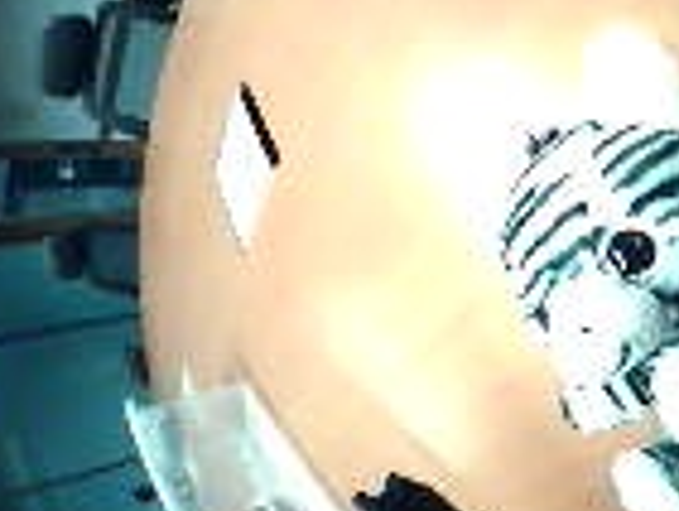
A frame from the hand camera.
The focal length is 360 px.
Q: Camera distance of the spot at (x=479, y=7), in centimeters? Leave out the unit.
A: 17.7
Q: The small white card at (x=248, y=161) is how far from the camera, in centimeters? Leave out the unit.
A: 45.1
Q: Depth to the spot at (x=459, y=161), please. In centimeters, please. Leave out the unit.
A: 20.1
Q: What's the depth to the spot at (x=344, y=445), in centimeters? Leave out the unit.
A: 36.4
